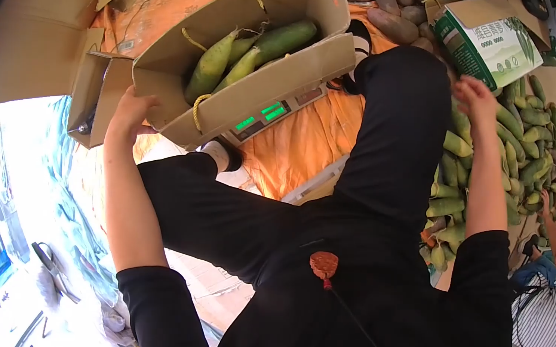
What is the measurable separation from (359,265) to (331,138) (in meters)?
0.466

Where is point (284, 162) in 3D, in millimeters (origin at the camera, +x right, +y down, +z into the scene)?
(20, -34, 699)

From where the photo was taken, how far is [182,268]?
2.796ft

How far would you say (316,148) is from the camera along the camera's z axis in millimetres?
695

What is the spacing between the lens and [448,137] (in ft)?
1.905

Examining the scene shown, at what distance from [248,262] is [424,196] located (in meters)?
0.336

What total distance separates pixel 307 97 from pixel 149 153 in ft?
1.877

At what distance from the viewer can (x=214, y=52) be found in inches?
15.80

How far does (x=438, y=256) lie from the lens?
63.9 cm

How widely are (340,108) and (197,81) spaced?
41.2 centimetres

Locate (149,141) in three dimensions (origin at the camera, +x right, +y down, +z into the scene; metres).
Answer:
(-0.471, -0.123, 0.742)

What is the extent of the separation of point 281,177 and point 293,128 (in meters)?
0.156

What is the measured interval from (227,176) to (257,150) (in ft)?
0.428

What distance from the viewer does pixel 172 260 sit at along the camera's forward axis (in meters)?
0.846

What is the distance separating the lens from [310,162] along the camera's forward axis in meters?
0.716

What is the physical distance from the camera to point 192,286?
870 millimetres

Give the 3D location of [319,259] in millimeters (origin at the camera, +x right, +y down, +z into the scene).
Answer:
(50, 106, 265)

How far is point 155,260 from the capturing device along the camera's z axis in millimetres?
259

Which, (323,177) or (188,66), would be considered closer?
(188,66)
